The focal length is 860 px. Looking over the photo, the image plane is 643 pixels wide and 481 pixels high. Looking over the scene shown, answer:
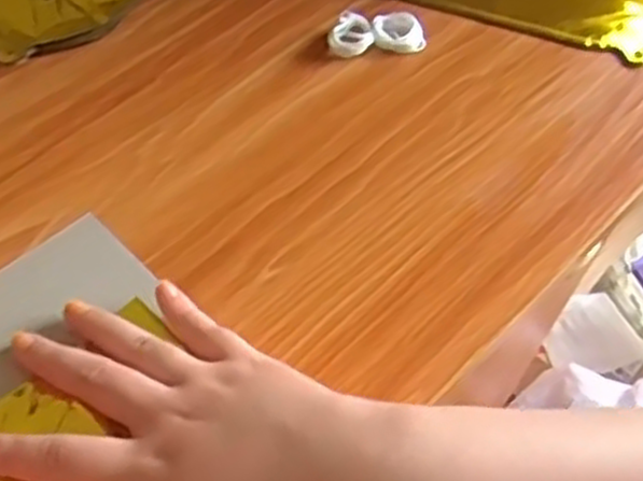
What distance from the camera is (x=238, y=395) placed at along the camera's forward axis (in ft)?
1.125

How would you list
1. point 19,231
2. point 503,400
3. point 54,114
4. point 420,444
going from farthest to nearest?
point 503,400 > point 54,114 > point 19,231 > point 420,444

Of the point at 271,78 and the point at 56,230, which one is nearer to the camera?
the point at 56,230

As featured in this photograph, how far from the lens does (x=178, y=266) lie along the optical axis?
42.0 cm

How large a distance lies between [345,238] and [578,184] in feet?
0.432

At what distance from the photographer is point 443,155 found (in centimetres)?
47.9

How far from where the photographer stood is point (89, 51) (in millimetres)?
496

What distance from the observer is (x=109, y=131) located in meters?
0.467

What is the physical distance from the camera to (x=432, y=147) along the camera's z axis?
482 mm

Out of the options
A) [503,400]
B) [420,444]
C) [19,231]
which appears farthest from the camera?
[503,400]

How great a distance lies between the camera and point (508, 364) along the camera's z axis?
1103 millimetres

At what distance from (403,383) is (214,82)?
20.9 centimetres

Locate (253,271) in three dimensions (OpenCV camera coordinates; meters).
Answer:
(-0.034, 0.015, 0.425)

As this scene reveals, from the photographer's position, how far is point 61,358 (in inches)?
14.48

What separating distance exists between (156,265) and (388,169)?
13.9 centimetres

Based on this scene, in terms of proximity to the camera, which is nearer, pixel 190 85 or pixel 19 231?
pixel 19 231

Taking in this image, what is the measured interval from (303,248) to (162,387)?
0.116 meters

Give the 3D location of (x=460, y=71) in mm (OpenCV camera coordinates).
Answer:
(83, -101, 517)

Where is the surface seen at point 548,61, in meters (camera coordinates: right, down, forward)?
(0.136, -0.108, 0.524)

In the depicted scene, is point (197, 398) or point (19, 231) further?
point (19, 231)

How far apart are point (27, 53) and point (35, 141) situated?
65mm

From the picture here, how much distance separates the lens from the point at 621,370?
1113 millimetres

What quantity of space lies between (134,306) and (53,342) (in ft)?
0.138
